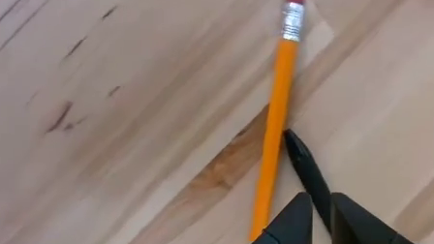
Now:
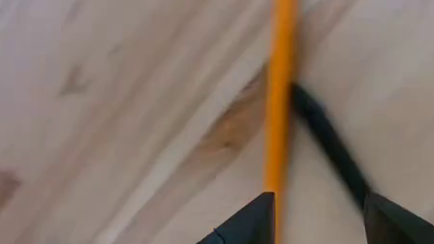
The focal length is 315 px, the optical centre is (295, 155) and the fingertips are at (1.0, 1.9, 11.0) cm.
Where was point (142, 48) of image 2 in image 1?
[144, 92]
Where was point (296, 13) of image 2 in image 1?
[292, 72]
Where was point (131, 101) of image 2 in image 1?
[126, 140]
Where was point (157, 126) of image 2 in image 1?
[152, 165]
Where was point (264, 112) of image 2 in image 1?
[261, 150]
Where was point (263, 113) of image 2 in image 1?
[258, 152]
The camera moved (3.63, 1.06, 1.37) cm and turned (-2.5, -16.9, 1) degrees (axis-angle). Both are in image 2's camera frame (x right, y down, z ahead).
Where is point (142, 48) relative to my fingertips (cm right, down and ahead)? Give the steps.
Same point in image 1: (144, 92)
Lens distortion: small
Corrected for the turn = (144, 92) rotated by (2.5, 16.9, -1) degrees = (245, 85)
Shift in x = 245 - 142 = 103 px
Pixels from centre = 245 - 295 = -50 px
Depth = (focal length · move right - pixels from centre · move ahead) / shift = (315 · 3.63 - (-50) · 1.37) / 103 = (1143.45 - (-68.5)) / 103 = 1211.95 / 103 = 11.8 cm
Right of the camera = (x - centre x) · depth / focal length = (142 - 295) · 11.8 / 315 = -5.7 cm
Down from the camera = (y - centre y) · depth / focal length = (48 - 155) · 11.8 / 315 = -4.0 cm
From the fingertips = (right, down, depth) - fingertips = (-5.7, -4.0, 11.8) - (1.0, 1.9, 11.0) = (-6.7, -5.9, 0.8) cm
Would the fingertips close on that exact spot? no
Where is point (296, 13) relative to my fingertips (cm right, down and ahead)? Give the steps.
Same point in image 1: (292, 72)
Lens distortion: small
Corrected for the turn = (292, 72) rotated by (2.5, 16.9, -1) degrees = (386, 52)
Shift in x = 386 - 296 = 90 px
Pixels from centre = 386 - 295 = 91 px
Depth = (focal length · move right - pixels from centre · move ahead) / shift = (315 · 3.63 - 91 · 1.37) / 90 = (1143.45 - 124.67) / 90 = 1018.78 / 90 = 11.3 cm
Right of the camera = (x - centre x) · depth / focal length = (296 - 295) · 11.3 / 315 = 0.0 cm
Down from the camera = (y - centre y) · depth / focal length = (13 - 155) · 11.3 / 315 = -5.1 cm
From the fingertips = (right, down, depth) - fingertips = (0.0, -5.1, 11.3) - (1.0, 1.9, 11.0) = (-1.0, -7.0, 0.3) cm
Would the fingertips close on that exact spot? no
